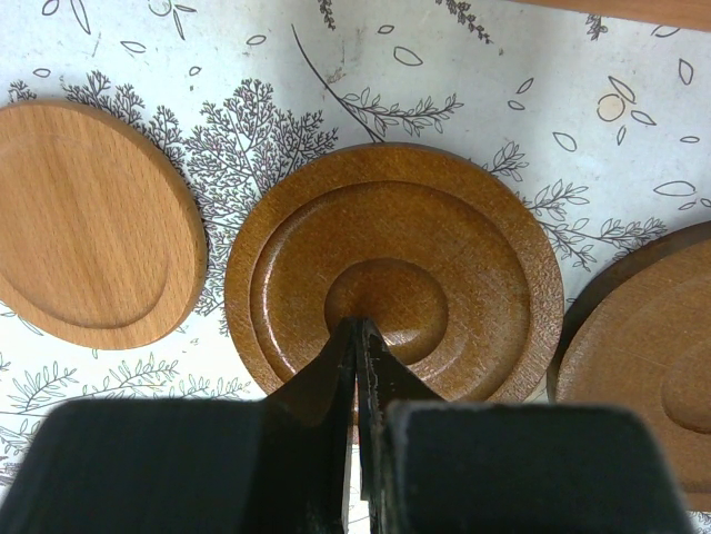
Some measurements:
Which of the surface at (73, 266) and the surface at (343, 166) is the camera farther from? surface at (73, 266)
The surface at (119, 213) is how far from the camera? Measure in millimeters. 143
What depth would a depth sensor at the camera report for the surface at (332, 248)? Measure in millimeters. 139
